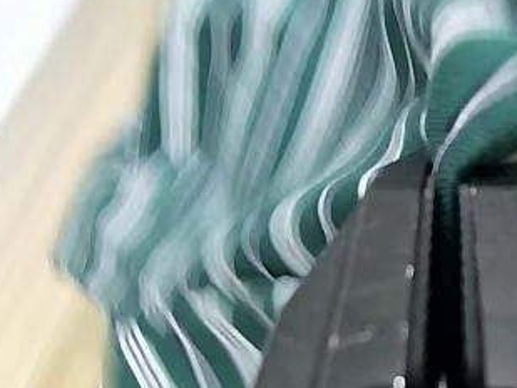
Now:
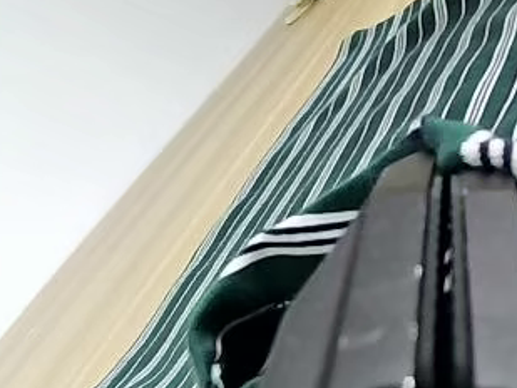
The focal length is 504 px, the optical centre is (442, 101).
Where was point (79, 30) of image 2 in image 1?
out of view
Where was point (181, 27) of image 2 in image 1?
out of view
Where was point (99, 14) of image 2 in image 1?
out of view
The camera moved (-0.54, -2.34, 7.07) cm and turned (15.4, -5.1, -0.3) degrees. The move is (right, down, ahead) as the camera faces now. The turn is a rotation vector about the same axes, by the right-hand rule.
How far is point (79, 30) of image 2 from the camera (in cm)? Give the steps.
Same point in image 1: out of view, so can't triangulate
Estimated depth: about 66.7 cm
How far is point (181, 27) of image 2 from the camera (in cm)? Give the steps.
Same point in image 1: out of view, so can't triangulate
Estimated depth: about 76.6 cm
